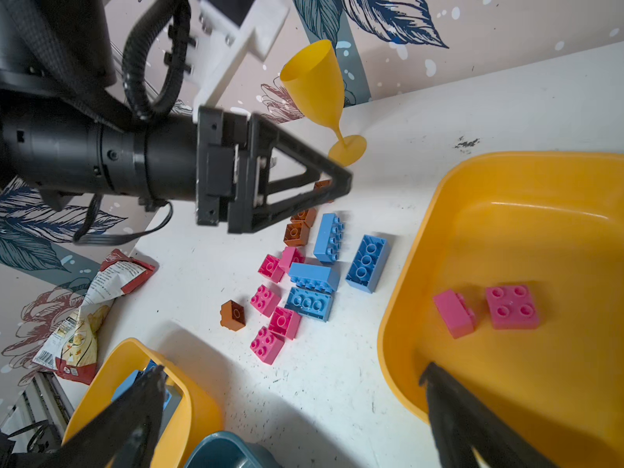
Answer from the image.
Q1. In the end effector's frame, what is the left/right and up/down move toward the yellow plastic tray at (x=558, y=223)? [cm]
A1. 26.3 centimetres right; 2.4 centimetres down

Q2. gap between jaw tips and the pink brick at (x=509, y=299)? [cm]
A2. 23.7 centimetres

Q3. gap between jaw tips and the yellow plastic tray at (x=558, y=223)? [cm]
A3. 31.4 centimetres

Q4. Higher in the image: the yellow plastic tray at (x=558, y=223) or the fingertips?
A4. the yellow plastic tray at (x=558, y=223)

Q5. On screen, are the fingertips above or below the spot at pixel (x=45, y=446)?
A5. above

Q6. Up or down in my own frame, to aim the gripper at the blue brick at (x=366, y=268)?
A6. down

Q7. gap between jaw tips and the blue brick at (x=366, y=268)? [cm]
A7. 24.9 centimetres

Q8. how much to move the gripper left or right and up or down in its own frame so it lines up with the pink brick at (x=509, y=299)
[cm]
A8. 19.2 centimetres right; 7.0 centimetres down

